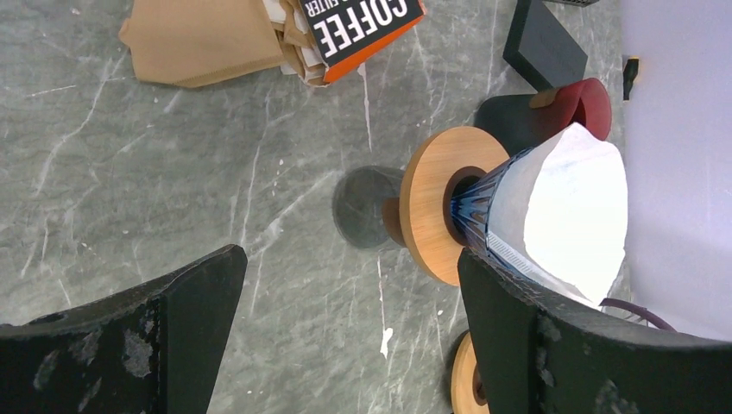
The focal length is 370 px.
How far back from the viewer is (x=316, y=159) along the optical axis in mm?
366

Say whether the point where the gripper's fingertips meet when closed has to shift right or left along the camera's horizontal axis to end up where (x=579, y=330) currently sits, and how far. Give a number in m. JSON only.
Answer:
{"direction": "right", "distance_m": 0.046}

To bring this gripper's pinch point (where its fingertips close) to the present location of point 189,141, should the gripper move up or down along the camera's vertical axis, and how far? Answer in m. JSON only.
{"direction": "up", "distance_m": 0.074}

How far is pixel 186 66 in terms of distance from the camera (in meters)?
0.291

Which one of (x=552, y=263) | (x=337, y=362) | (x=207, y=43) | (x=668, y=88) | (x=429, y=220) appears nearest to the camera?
(x=552, y=263)

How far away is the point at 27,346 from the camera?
0.178 ft

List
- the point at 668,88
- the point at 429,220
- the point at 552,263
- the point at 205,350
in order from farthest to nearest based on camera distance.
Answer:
the point at 668,88 → the point at 429,220 → the point at 552,263 → the point at 205,350

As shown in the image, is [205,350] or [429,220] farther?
[429,220]

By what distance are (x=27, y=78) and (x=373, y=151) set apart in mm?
284

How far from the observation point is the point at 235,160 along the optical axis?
1.064 feet

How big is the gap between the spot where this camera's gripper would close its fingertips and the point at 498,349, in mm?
66

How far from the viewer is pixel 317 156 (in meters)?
0.366

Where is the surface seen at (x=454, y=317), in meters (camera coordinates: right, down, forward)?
(0.113, 0.137, 0.470)

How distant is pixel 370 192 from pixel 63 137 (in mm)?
261

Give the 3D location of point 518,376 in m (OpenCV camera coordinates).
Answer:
(0.038, 0.041, 0.091)

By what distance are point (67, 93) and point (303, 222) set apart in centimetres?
20.4

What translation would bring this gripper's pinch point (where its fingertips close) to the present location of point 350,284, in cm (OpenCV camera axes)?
(-1.0, 6.0, 23.8)

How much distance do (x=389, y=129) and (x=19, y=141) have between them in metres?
0.311

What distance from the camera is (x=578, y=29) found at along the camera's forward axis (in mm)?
627

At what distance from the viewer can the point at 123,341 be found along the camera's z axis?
0.075 metres

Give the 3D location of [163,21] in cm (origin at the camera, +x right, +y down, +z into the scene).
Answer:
(-15.3, -14.3, 27.9)

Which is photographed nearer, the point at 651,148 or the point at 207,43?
the point at 207,43

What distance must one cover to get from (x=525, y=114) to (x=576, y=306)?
395 millimetres

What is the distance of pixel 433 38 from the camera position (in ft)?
1.471

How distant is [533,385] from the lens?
84 millimetres

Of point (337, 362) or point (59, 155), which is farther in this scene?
point (337, 362)

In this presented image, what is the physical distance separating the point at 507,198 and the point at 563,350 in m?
0.132
